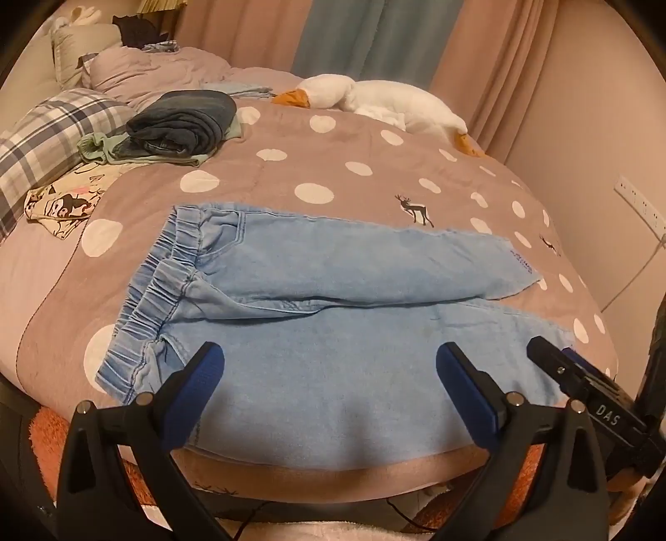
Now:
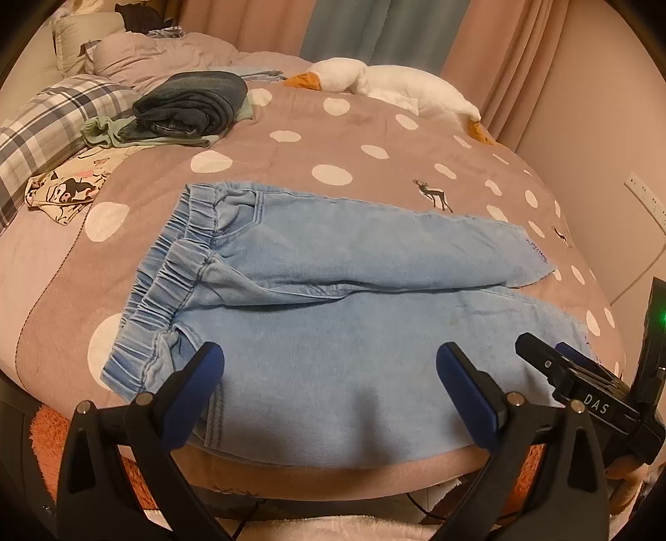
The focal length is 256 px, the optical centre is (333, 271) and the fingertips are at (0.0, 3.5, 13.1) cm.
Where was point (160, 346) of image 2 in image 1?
[148, 353]
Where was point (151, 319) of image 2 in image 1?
[140, 329]
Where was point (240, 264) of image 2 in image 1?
[220, 281]
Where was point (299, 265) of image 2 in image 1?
[273, 282]
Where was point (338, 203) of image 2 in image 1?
[316, 222]
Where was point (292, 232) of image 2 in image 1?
[271, 250]
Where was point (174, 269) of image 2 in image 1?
[161, 285]
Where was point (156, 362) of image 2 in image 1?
[144, 367]
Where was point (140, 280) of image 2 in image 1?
[131, 295]
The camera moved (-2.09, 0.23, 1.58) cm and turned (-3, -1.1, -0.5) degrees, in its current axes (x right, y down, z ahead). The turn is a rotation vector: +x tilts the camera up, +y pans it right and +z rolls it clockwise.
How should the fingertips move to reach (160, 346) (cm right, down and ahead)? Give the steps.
In image 1: (148, 353)
Lens distortion: too large to triangulate
Depth ≈ 13.1 cm
Right of the camera ≈ -11.1 cm
Down from the camera ≈ 4.8 cm
From the fingertips = (right, down, depth) - fingertips = (-11.1, 4.8, 13.1) - (0.0, 3.5, 13.1) = (-11.1, 1.3, 0.0) cm
Between the fingers? no
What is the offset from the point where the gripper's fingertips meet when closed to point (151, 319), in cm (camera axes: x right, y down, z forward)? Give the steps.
In image 1: (140, 329)
Lens distortion: too large to triangulate
Depth ≈ 14.3 cm
Right of the camera ≈ -12.7 cm
Down from the camera ≈ 3.3 cm
From the fingertips = (right, down, depth) - fingertips = (-12.7, 3.3, 14.3) - (0.0, 3.5, 13.1) = (-12.7, -0.2, 1.2) cm
Between the fingers? no
